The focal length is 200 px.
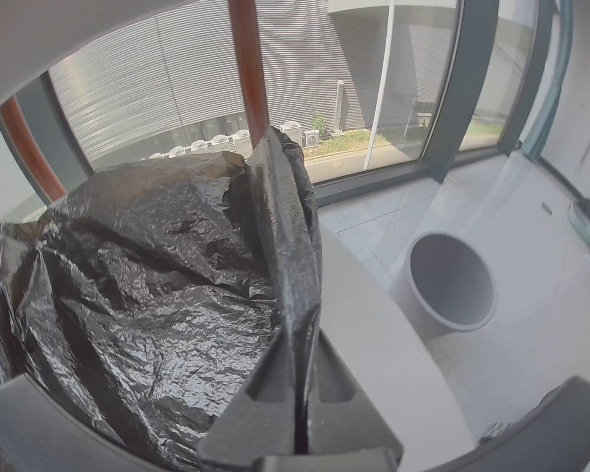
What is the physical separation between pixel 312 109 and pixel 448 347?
84.0cm

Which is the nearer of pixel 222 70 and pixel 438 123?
pixel 222 70

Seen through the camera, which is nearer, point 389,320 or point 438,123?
point 389,320

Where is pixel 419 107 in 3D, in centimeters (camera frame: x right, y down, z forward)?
(57.4, -58.0, 70.8)

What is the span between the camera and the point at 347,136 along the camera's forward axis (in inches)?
27.54

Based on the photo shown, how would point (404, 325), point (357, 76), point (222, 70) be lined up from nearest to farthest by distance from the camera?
point (404, 325) → point (222, 70) → point (357, 76)

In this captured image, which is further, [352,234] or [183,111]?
[352,234]

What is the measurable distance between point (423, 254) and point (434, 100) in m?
0.827

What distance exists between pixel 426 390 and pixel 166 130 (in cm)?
66.9

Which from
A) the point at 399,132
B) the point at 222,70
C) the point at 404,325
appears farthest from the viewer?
the point at 399,132

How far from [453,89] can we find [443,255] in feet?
2.716

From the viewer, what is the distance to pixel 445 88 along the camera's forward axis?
2.117ft

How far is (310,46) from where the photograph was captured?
1.375 feet

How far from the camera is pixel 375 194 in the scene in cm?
85.0

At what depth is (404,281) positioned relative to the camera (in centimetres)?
34.9

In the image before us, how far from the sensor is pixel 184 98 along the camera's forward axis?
407 millimetres

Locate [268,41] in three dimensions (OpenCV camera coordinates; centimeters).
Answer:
(-6.9, -50.5, 37.9)

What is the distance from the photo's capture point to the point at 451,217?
763mm

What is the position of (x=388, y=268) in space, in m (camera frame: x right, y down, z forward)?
(0.307, 0.109, 0.614)

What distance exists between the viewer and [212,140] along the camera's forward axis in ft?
1.717

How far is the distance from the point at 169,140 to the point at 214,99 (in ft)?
0.565

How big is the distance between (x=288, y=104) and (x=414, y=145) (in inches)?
28.70

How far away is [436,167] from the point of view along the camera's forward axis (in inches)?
35.41
